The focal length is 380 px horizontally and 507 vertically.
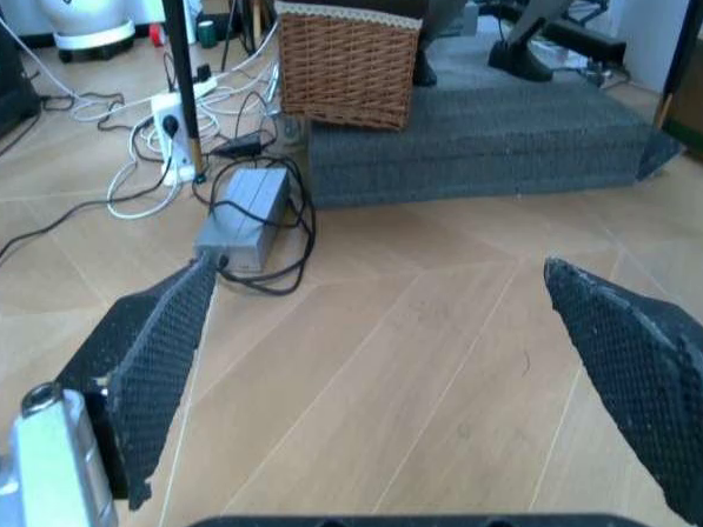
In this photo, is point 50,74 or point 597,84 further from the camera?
point 50,74

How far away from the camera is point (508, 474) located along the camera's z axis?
48.3 centimetres

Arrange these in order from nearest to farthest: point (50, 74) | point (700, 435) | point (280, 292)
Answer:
point (700, 435) → point (280, 292) → point (50, 74)

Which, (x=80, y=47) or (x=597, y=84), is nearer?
(x=597, y=84)

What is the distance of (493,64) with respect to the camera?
3.876 ft

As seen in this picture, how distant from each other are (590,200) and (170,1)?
98.7 cm

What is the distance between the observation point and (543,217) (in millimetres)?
847

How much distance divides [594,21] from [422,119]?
53.47 inches

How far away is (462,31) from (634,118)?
823mm

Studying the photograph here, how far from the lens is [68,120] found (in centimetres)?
138.0

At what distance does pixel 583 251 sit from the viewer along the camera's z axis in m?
0.764

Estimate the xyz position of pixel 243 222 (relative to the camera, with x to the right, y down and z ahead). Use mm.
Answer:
(-224, -64, 783)

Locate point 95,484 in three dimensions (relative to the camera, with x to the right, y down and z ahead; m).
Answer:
(-0.042, 0.027, 0.060)

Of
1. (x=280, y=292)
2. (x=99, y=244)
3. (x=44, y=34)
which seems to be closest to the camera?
(x=280, y=292)

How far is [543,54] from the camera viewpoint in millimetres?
1291

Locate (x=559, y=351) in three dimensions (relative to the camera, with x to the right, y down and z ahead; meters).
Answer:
(0.329, 0.103, 0.606)

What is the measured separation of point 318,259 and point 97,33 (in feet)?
6.233

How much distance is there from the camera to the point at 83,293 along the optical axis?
2.400 feet

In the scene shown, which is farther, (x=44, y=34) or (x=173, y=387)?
(x=44, y=34)

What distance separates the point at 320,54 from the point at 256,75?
943mm

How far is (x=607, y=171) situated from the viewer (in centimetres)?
90.0

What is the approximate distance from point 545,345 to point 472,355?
11.9cm

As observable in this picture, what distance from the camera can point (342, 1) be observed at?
760 mm
